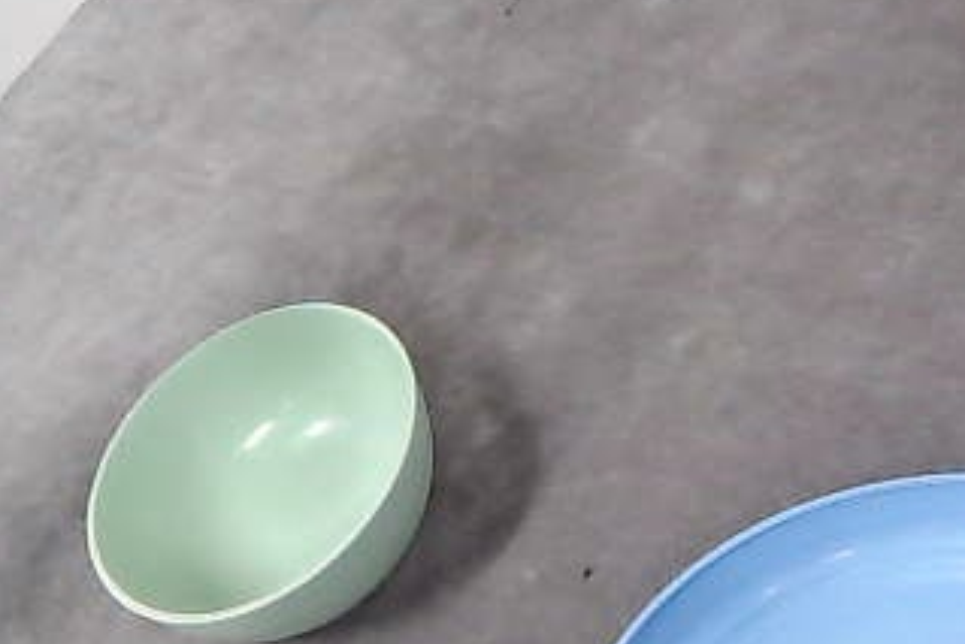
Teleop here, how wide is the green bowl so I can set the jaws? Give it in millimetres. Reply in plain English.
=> Best guess: 137 millimeters.
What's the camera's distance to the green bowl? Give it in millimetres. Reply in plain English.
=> Estimated at 556 millimeters.
